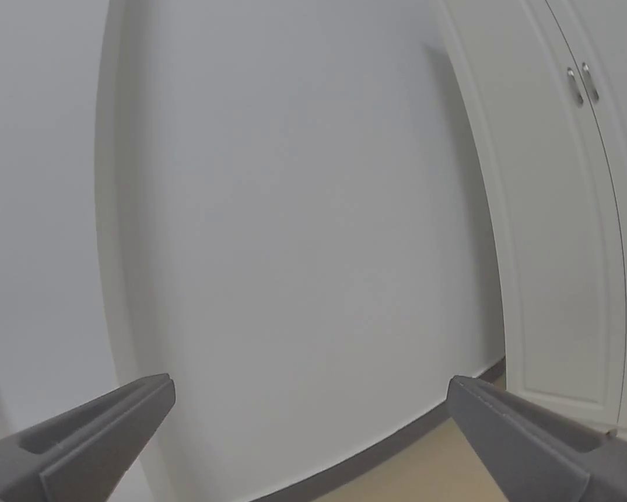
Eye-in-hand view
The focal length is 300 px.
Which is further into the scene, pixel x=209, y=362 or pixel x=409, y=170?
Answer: The farther one is pixel x=409, y=170.
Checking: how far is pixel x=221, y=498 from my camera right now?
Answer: Maybe 64.0 centimeters.
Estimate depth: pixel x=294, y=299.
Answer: The depth is 78.5 centimeters.
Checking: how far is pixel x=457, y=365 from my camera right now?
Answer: Roughly 108.9 centimeters from the viewpoint.
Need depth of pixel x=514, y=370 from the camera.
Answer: Maybe 89.8 centimeters.
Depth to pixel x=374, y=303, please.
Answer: Around 90.8 centimeters.
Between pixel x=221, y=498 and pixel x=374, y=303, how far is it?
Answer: Roughly 69.5 centimeters.
